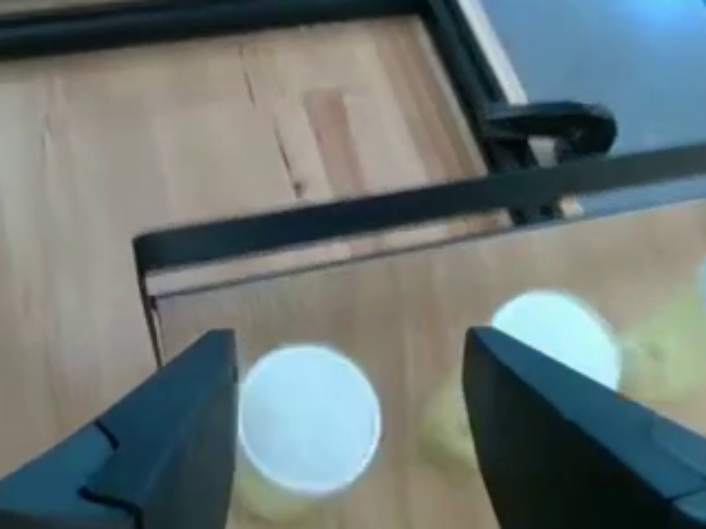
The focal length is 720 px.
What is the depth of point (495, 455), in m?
0.093
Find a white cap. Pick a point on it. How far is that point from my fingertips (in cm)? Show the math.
Where the fingertips would meet: at (365, 356), depth ≈ 10.9 cm
White cap: at (307, 417), depth ≈ 12.7 cm
Ahead = object depth − fingertip depth = 12.7 − 10.9 = 1.8 cm
Right of the fingertips ≈ -0.8 cm
Down from the fingertips ≈ 1.4 cm
Total distance = √(ahead² + right² + down²) = √(1.8² + (-0.8)² + 1.4²) = 2.4 cm
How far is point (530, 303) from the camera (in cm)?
14.2
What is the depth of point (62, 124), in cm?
40.0
